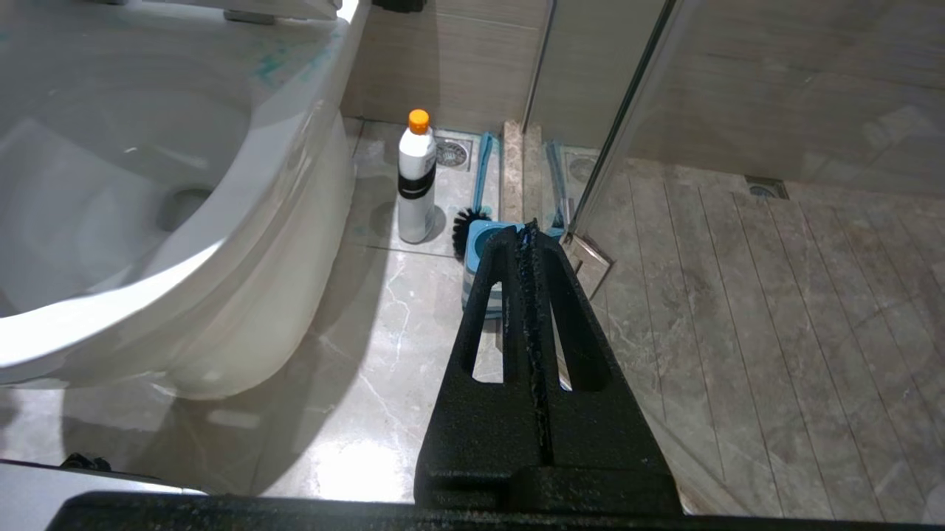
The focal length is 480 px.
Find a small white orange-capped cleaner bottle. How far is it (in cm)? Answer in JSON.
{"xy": [417, 181], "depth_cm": 79.4}
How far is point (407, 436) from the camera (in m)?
0.715
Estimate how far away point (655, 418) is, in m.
0.733
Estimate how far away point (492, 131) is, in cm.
108.2
